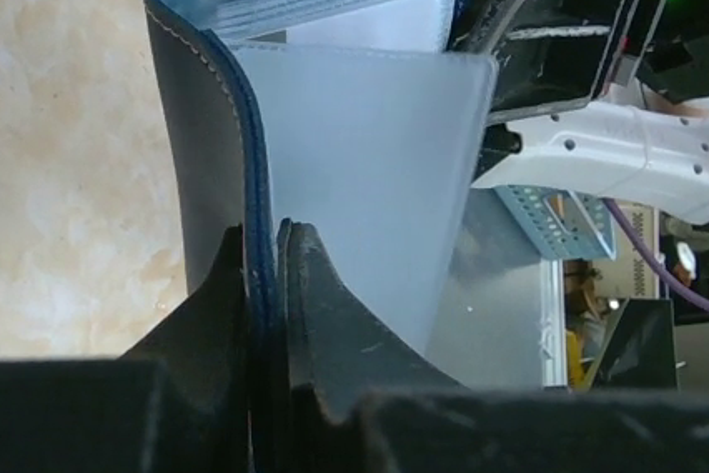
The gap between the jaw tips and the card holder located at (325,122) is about 2.7 centimeters.
